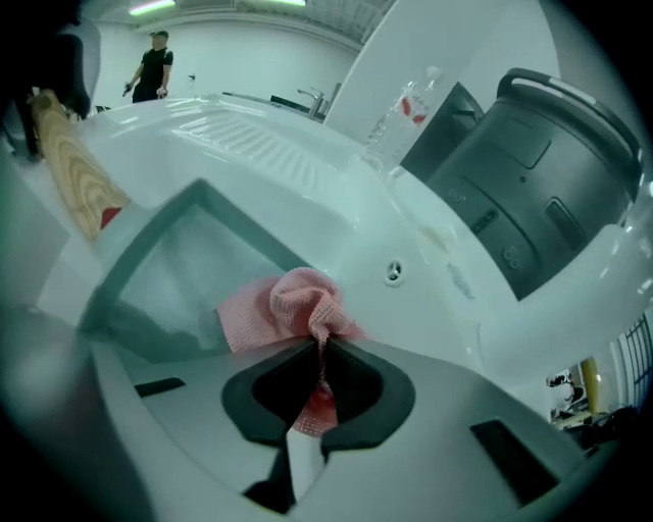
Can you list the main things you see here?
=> A sink, a pink cloth, a gripper, a clear plastic bottle, a dark grey container, a wooden piece, a faucet and a person
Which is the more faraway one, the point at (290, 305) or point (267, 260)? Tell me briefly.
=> Looks like point (267, 260).
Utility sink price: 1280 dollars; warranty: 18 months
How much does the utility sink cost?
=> 1280 dollars
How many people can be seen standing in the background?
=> One
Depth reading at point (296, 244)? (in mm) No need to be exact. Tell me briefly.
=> Close to 198 mm.
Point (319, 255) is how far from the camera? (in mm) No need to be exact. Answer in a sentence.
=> The depth is 211 mm.
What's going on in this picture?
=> A gripper with black fingers is holding a pink cloth over a white sink, with a clear bottle and a dark grey container nearby and a person standing in the background.
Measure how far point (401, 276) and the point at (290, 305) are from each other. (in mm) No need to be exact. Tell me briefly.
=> Best guess: 99 mm.
